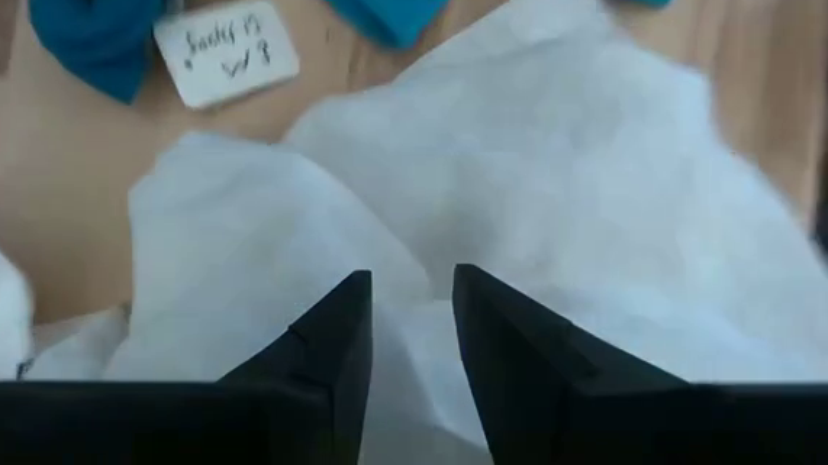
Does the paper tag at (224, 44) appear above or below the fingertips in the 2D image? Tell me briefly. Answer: The paper tag at (224, 44) appears above the fingertips in the 2D image.
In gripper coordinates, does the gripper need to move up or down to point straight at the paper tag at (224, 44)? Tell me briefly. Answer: Go up.
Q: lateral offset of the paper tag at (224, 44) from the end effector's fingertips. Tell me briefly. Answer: 0.072 meters left, approximately.
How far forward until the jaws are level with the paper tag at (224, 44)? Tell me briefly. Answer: 0.114 meters more.
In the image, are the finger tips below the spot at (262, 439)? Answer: No.
